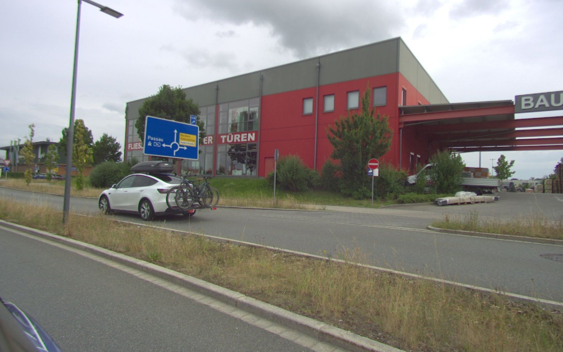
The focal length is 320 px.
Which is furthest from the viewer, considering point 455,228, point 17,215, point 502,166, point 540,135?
point 502,166

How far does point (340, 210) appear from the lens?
50.6 feet

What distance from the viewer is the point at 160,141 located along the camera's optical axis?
1991 cm

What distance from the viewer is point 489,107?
20513 mm

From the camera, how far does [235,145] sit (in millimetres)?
34142

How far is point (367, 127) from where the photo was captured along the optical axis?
63.6 ft

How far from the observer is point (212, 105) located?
1438 inches

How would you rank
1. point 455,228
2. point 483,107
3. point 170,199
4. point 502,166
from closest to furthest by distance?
point 455,228 < point 170,199 < point 483,107 < point 502,166

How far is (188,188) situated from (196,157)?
11.7 metres

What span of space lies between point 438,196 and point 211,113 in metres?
33.0

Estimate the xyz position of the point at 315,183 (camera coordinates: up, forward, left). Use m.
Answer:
(-0.54, 22.62, -2.41)

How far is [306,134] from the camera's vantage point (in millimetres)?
28627

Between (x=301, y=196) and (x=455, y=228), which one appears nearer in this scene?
(x=455, y=228)

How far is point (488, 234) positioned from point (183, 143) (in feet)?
58.5

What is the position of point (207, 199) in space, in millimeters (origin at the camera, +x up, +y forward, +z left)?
(-700, 9816, 2272)

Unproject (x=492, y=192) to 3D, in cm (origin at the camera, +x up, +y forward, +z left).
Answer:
(-109, 2091, -1396)

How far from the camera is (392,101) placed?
24106mm

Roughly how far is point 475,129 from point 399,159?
7.08 meters

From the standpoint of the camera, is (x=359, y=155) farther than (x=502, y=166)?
No

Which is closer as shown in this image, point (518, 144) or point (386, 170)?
point (386, 170)

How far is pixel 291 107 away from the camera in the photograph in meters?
29.8

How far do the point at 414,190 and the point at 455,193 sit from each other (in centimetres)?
241

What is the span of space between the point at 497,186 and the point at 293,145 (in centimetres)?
1608
